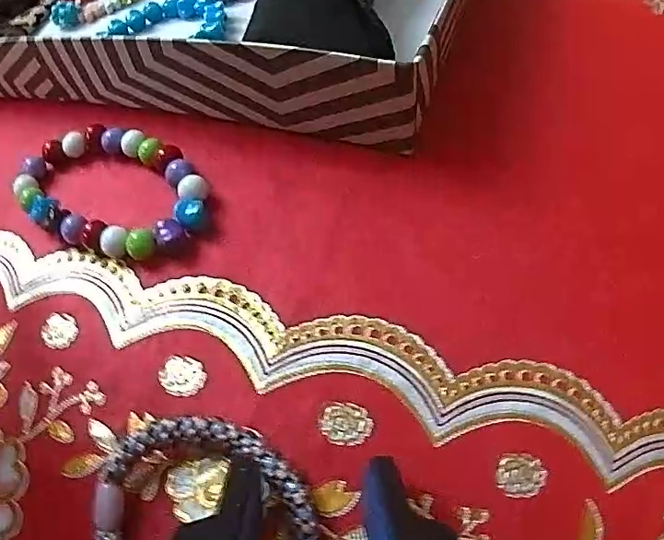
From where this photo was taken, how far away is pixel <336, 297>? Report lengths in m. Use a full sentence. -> The distance between the lens and pixel <336, 297> is 0.154 meters.
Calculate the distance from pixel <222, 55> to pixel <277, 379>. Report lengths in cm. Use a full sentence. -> Taking depth into account, pixel <222, 55> and pixel <277, 379> are 9.9 centimeters apart.
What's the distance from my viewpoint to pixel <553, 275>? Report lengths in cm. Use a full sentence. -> Pixel <553, 275> sits 15.2 centimeters from the camera.
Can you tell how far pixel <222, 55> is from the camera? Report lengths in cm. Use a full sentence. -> Seen from the camera, pixel <222, 55> lies at a depth of 16.5 centimeters.
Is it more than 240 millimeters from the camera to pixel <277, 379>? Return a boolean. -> false
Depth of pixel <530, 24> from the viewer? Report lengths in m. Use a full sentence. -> Pixel <530, 24> appears at a camera distance of 0.220 meters.
